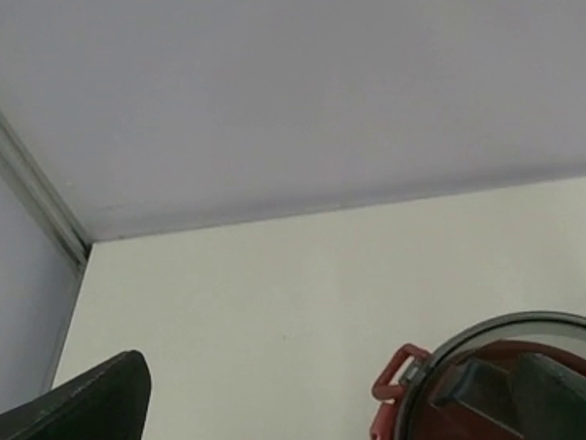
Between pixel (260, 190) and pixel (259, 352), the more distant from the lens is pixel (260, 190).
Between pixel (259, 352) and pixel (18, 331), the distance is 27.8 cm.
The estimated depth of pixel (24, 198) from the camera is 77.0 cm.
